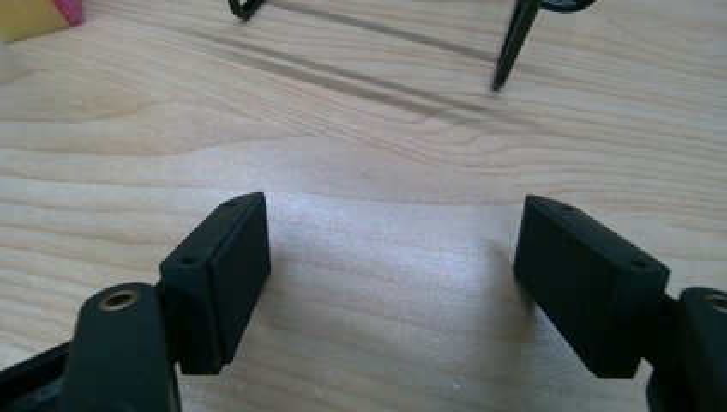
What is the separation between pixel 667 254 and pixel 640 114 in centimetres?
5.5

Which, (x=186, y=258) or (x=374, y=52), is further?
(x=374, y=52)

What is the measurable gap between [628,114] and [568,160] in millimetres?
34

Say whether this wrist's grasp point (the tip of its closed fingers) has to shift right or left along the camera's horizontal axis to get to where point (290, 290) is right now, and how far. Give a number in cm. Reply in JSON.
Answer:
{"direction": "left", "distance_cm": 2.9}

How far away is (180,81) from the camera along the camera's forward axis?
139mm

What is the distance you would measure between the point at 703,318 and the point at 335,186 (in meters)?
0.090

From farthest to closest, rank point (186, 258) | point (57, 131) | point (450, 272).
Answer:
point (57, 131), point (450, 272), point (186, 258)

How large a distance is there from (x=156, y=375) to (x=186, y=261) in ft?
0.070

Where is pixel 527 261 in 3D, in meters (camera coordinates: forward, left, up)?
(0.089, -0.039, -0.013)

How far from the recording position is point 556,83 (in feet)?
0.461

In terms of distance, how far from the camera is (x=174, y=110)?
132 mm

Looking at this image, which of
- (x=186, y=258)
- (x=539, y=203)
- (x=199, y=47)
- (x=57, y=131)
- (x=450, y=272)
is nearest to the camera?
(x=186, y=258)

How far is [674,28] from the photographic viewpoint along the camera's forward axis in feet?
0.510

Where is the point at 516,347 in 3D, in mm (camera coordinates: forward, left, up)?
(98, -41, -37)

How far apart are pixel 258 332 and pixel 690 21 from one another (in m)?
0.209

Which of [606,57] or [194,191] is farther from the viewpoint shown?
[606,57]

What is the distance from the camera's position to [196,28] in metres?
0.153

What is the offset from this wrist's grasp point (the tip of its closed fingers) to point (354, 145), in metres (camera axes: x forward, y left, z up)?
(0.014, 0.012, 0.027)

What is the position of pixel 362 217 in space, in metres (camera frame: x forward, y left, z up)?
(0.114, 0.000, -0.003)

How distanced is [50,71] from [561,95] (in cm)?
19.3

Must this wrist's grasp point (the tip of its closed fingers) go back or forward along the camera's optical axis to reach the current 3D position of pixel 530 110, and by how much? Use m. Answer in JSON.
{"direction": "forward", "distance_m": 0.022}

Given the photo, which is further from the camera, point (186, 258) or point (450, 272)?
point (450, 272)

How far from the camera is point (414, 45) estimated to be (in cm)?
14.9

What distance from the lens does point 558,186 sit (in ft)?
0.396

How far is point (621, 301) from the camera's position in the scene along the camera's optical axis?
0.207 ft

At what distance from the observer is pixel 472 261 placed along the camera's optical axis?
0.108 meters

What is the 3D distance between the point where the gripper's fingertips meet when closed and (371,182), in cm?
1.7
